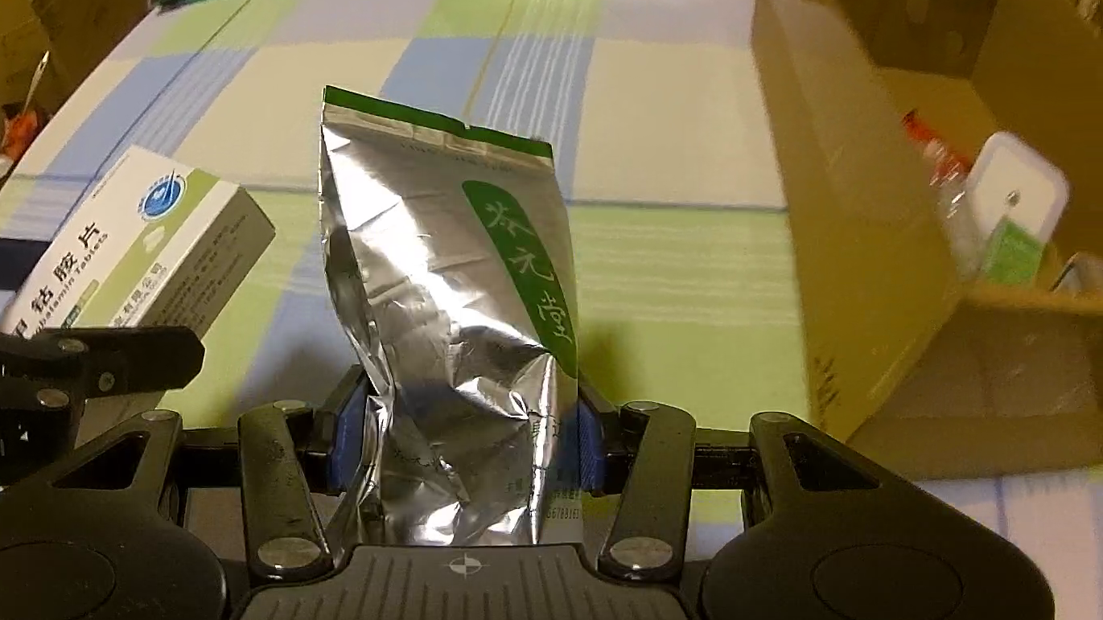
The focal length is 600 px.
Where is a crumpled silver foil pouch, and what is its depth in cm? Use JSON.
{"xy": [442, 259], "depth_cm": 12.2}
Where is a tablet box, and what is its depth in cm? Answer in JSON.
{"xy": [145, 243], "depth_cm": 16.4}
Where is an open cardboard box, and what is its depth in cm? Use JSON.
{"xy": [893, 195], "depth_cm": 15.7}
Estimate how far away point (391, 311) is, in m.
0.119
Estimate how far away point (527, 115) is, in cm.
38.7
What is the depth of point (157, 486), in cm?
6.5
